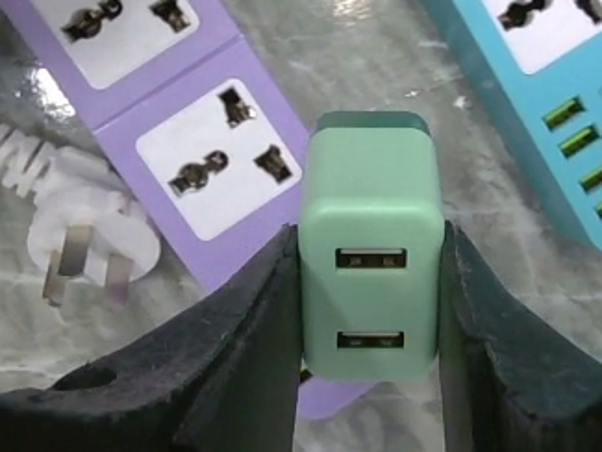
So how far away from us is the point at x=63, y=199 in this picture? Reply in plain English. The point at x=63, y=199 appears at a camera distance of 21 centimetres.
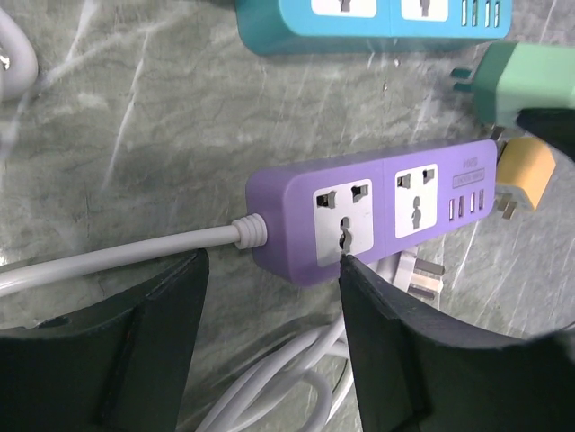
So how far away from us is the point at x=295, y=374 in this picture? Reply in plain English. The point at x=295, y=374 appears at a camera distance of 18 centimetres.
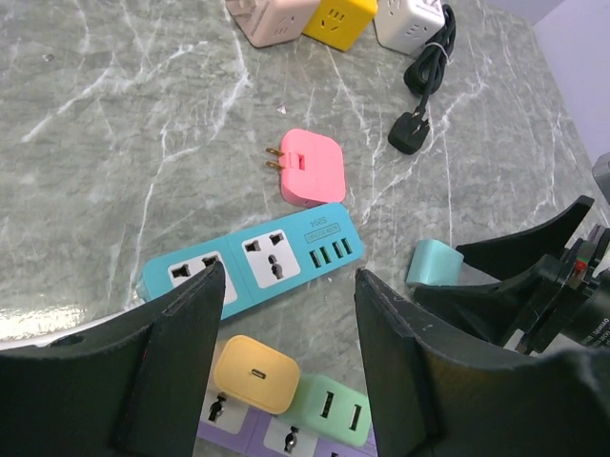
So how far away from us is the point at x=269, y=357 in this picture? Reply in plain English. The point at x=269, y=357 appears at a camera distance of 19 centimetres.
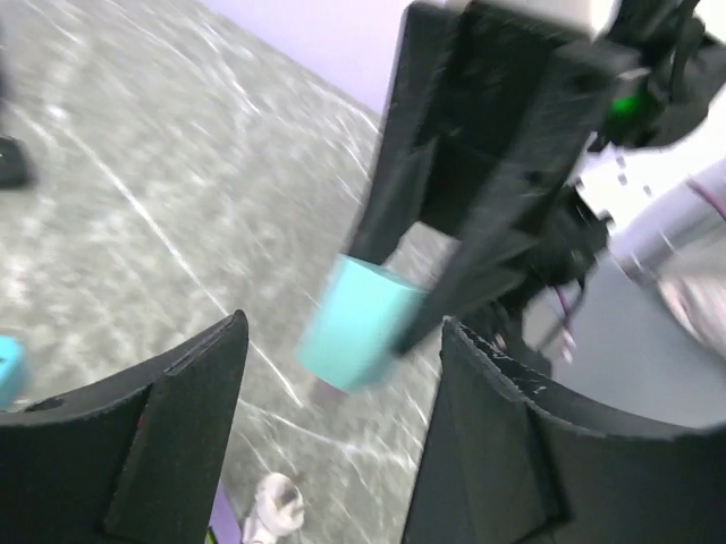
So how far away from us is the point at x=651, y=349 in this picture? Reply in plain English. The point at x=651, y=349 appears at a camera distance of 61 centimetres.
